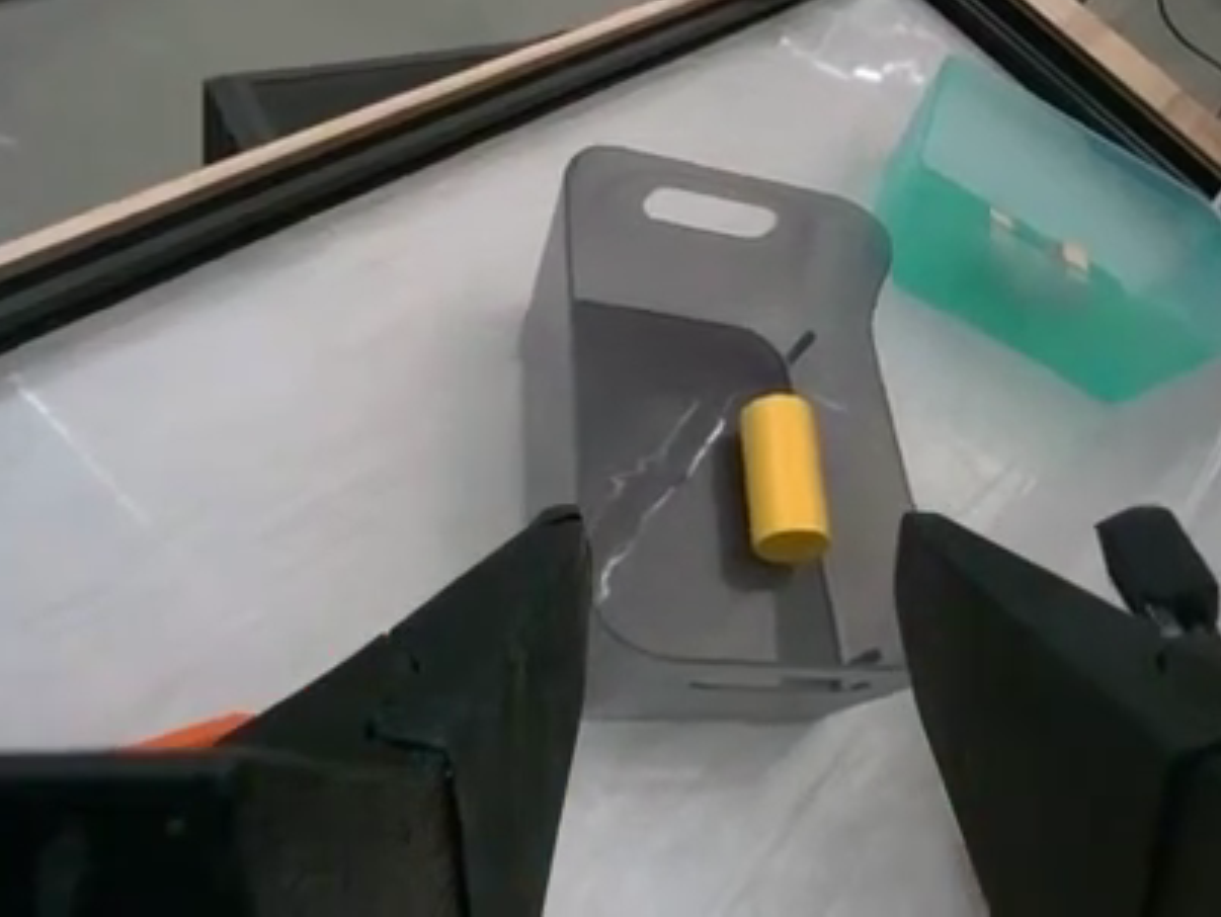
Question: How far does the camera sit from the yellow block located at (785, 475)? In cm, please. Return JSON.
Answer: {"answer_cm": 37.4}

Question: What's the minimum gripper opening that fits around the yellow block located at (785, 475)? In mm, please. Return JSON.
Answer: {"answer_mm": 29}

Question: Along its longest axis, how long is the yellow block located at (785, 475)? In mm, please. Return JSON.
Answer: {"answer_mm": 69}

